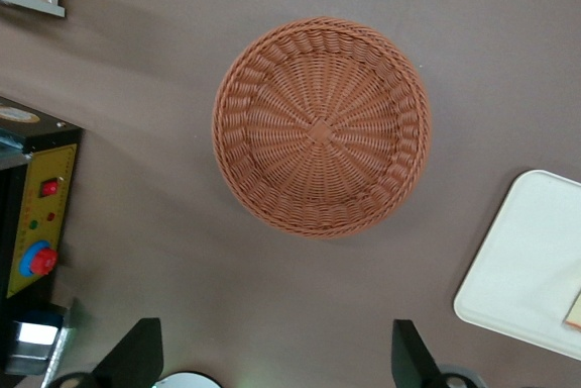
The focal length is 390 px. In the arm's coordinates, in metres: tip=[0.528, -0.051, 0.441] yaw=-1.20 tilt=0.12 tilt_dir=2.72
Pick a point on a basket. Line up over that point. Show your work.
Basket: pixel (322, 126)
Spot straight below the gripper: (324, 162)
Offset right in the image: about -0.003 m
Offset up in the image: about 0.053 m
Image right, in the arm's axes = (cos(yaw), sin(yaw)) = (cos(-1.20), sin(-1.20)) = (0.362, -0.932)
Image up, in the arm's axes = (-sin(yaw), cos(yaw)) = (0.932, 0.362)
Move = offset right * image right + offset up * image up = -0.003 * (0.362, -0.932) + 0.053 * (0.932, 0.362) = (0.048, 0.022) m
New position = tip + move = (0.528, -0.051) + (0.048, 0.022) = (0.576, -0.029) m
Distance to move = sqrt(0.048^2 + 0.022^2) = 0.053 m
Lined up to begin with (within 0.02 m)? 0.053 >= 0.02, so no
